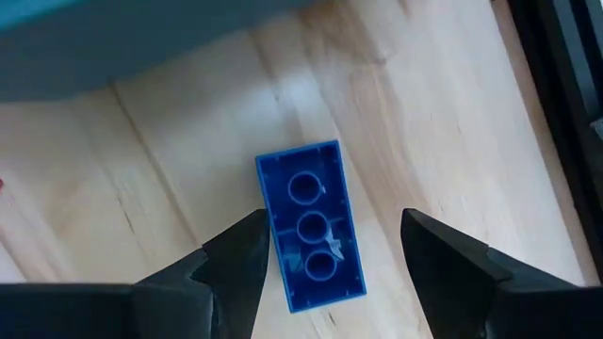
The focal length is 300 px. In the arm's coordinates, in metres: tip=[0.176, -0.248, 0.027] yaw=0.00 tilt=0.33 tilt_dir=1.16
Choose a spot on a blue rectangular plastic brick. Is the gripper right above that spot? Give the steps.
Blue rectangular plastic brick: pixel (300, 172)
Where the gripper would land: (328, 216)
Offset right in the picture ≈ -0.011 m
Offset up in the picture ≈ 0.017 m
Picture right, in the arm's axes = (cos(yaw), sin(yaw)) = (cos(0.00), sin(0.00)) = (1.000, 0.000)
Picture up, in the arm's axes = (-sin(yaw), cos(yaw)) = (0.000, 1.000)
Move = offset right × picture right + offset up × picture up = -0.011 × (1.000, 0.000) + 0.017 × (0.000, 1.000) = (-0.011, 0.017) m
Goal = tip + move = (0.176, -0.248) + (-0.011, 0.017) = (0.165, -0.231) m
Length of the move = √((-0.011)² + 0.017²) = 0.02025 m
Lined up (within 0.02 m)? 0.02025 ≥ 0.02, so no
